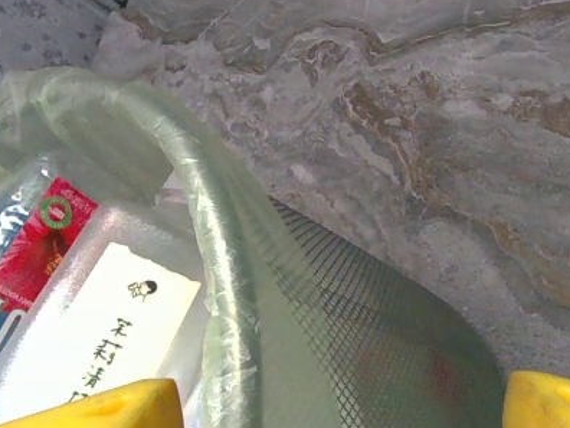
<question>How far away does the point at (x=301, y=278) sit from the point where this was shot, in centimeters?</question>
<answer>Roughly 16.9cm</answer>
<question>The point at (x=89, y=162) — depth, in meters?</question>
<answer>Roughly 0.242m</answer>
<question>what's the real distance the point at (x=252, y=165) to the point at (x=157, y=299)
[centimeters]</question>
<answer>Roughly 38.1cm</answer>
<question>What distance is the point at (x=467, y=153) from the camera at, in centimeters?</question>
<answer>Roughly 41.7cm</answer>
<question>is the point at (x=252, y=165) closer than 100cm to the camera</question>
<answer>Yes</answer>
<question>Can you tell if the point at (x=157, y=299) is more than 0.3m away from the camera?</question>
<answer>No</answer>
